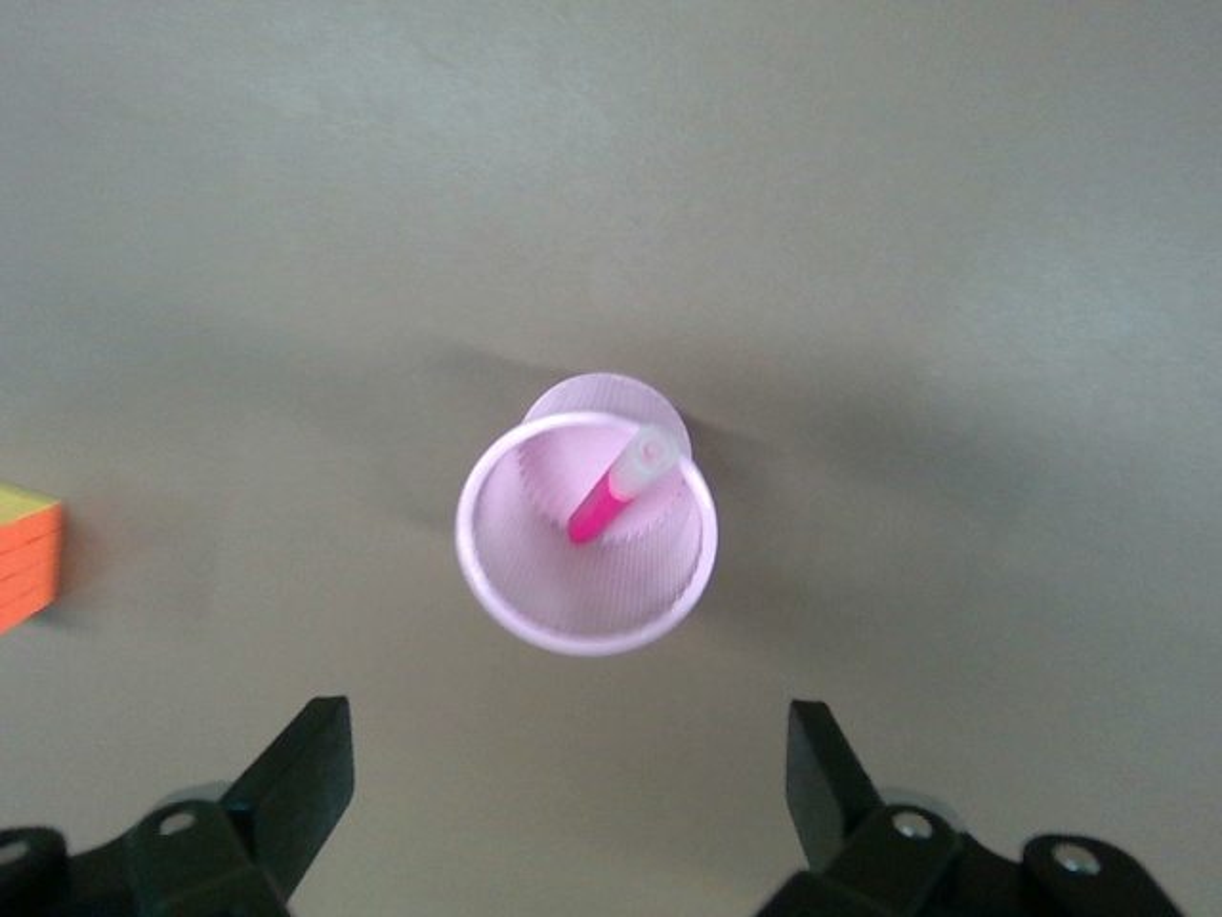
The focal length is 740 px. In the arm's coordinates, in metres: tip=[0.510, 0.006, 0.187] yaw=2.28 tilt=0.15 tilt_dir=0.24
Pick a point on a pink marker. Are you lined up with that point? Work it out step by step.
Pink marker: at (652, 453)
Going straight down, the gripper lands at: (622, 508)
Gap right in the picture: about 0.016 m
Gap up in the picture: about 0.046 m
Picture right, in the arm's axes = (cos(yaw), sin(yaw)) = (cos(2.28), sin(2.28)) = (-0.651, 0.759)
Picture up, in the arm's axes = (-sin(yaw), cos(yaw)) = (-0.759, -0.651)
Move = gap right * picture right + gap up * picture up = 0.016 * (-0.651, 0.759) + 0.046 * (-0.759, -0.651) = (-0.045, -0.018) m
New position = tip + move = (0.510, 0.006) + (-0.045, -0.018) = (0.465, -0.012) m
Length of the move = sqrt((-0.045)^2 + (-0.018)^2) = 0.048 m
Lined up (within 0.02 m)? 0.048 >= 0.02, so no
